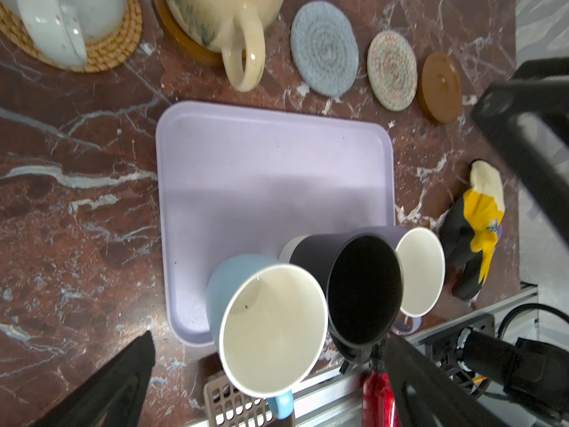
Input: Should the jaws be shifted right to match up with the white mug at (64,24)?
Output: no
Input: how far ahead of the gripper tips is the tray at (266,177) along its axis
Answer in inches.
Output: 7.9 in
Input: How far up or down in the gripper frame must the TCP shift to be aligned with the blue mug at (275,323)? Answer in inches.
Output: down by 3.7 in
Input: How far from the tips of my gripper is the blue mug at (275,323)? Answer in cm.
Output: 13.2 cm
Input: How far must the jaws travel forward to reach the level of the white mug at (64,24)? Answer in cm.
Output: 9.8 cm
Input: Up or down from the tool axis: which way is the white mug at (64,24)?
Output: up
